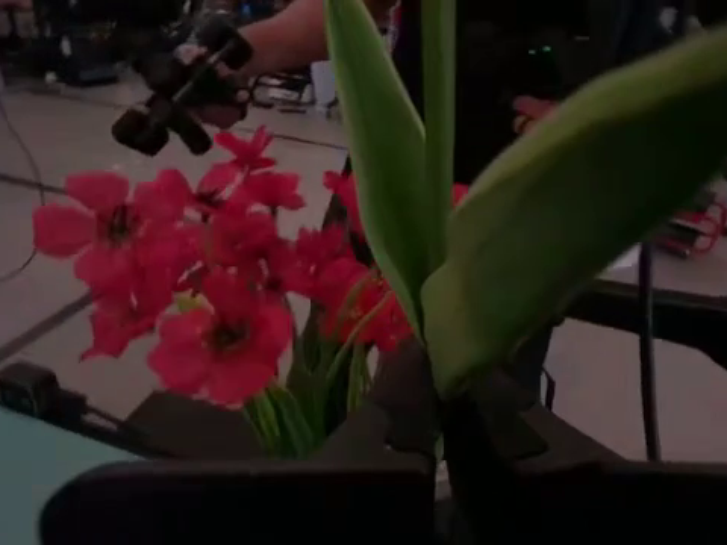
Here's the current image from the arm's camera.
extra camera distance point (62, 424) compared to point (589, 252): 42.9 centimetres.
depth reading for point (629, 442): 164.8 centimetres.
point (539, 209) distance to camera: 6.6 centimetres.
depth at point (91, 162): 347.2 centimetres.
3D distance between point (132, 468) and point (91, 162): 396.7 centimetres.
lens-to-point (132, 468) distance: 3.6 centimetres.
